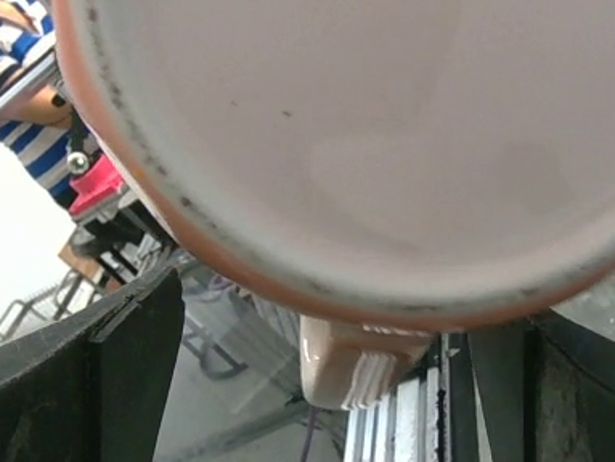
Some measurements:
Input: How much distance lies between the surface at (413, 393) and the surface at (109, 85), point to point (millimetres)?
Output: Roughly 522 mm in a straight line.
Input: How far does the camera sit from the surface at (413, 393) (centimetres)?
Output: 54.7 cm.
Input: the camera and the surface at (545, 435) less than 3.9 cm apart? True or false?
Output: false
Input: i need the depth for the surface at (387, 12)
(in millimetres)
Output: I'd estimate 59 mm.
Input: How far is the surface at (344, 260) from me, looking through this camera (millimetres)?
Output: Close to 65 mm.
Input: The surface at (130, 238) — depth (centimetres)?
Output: 159.3 cm or so.
